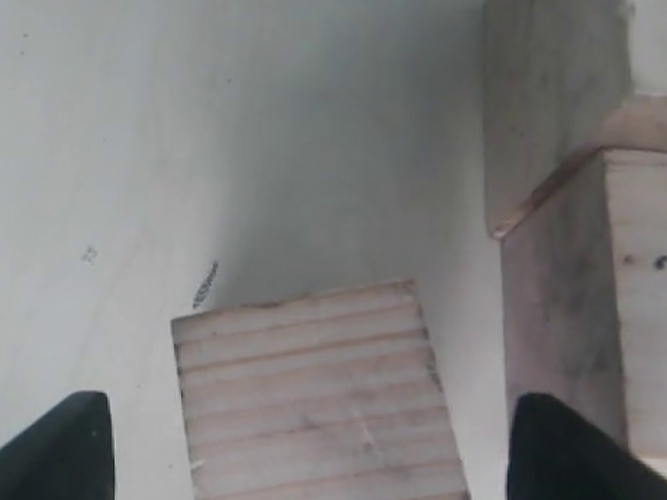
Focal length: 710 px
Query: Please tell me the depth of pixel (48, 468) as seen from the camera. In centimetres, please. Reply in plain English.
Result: Pixel (48, 468) sits 9.1 centimetres from the camera.
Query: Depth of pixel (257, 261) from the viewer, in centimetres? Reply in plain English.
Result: Relative to the camera, pixel (257, 261) sits at a depth of 19.6 centimetres.
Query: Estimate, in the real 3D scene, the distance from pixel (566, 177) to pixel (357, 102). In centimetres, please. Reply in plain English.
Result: The real-world distance between pixel (566, 177) and pixel (357, 102) is approximately 7.6 centimetres.
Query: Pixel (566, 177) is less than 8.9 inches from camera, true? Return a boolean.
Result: True
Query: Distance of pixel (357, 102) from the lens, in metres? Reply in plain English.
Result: The camera is separated from pixel (357, 102) by 0.214 metres.
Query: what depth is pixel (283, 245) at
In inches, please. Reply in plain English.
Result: The camera is separated from pixel (283, 245) by 7.8 inches.
